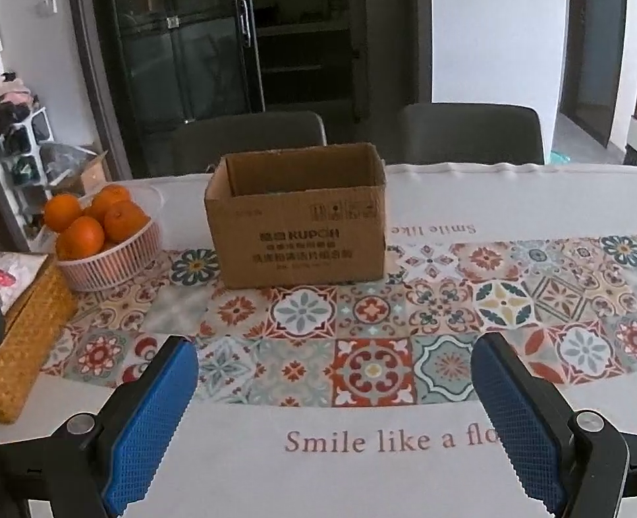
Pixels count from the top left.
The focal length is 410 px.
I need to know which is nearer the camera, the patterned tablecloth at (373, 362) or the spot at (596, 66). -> patterned tablecloth at (373, 362)
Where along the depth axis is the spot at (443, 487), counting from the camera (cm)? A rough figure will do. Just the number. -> 34
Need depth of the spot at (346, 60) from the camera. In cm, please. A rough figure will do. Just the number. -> 316
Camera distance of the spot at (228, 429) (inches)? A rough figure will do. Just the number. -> 16
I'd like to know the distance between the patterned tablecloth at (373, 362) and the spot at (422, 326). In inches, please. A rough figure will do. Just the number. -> 3
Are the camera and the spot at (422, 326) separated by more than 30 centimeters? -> Yes
